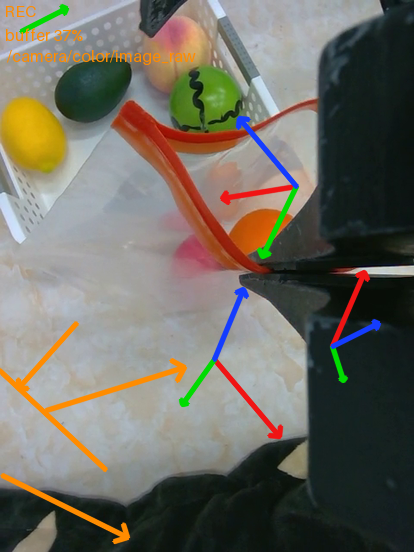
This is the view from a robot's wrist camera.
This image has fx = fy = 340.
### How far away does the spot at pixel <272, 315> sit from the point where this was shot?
Its depth is about 400 millimetres.

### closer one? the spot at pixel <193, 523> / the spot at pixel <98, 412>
The spot at pixel <193, 523> sits closer.

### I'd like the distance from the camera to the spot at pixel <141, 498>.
368 millimetres, roughly.

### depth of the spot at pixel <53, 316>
I'd say 403 millimetres.

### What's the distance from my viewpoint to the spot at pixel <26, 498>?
That's 360 millimetres.

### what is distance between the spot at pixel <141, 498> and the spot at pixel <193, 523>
About 85 millimetres, straight-line.

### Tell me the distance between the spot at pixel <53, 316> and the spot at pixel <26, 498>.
The distance is about 197 millimetres.

